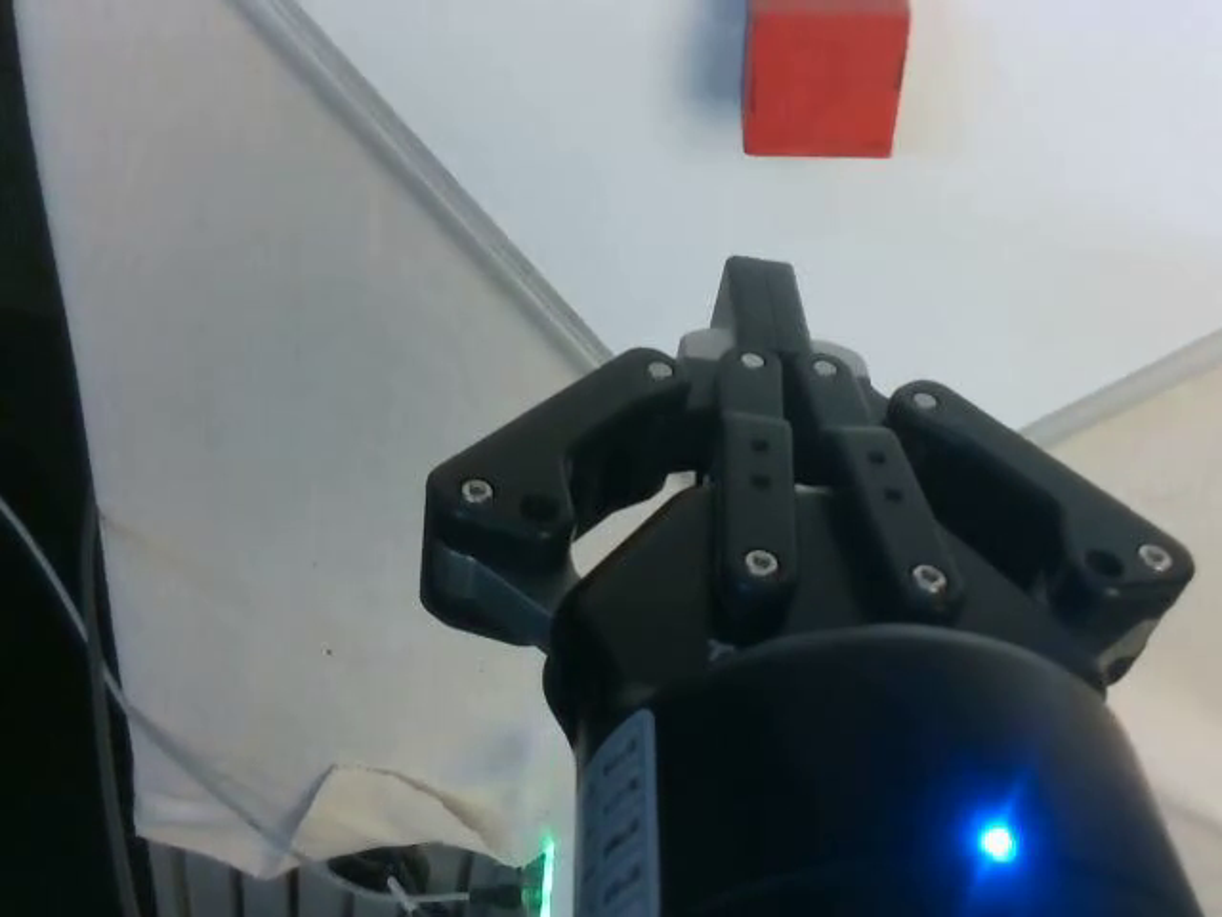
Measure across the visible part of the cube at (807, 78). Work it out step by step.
Actual size ≈ 4.8 cm
Edge pixels: (747, 78), (902, 78)
Size in pixels = 902 - 747 = 155 px
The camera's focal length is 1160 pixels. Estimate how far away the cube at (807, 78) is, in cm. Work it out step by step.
Distance = focal length · actual size / size in pixels = 1160 · 4.8 / 155 = 35.9 cm
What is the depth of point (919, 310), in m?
0.497
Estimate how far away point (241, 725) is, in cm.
71.5
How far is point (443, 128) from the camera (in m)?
0.454
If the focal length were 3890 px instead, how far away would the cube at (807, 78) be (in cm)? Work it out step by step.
Distance = focal length · actual size / size in pixels = 3890 · 4.8 / 155 = 120.5 cm
